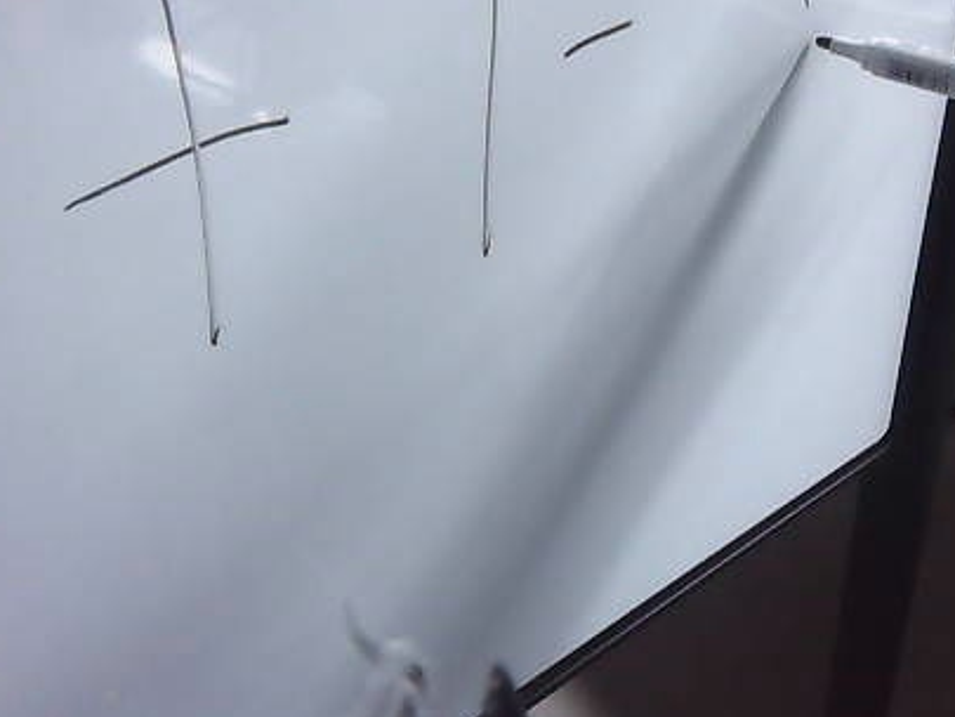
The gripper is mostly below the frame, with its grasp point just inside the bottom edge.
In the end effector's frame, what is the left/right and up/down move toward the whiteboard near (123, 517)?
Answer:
Left by 11.8 centimetres, down by 13.2 centimetres.
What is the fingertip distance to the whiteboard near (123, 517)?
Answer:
Roughly 24.8 centimetres.
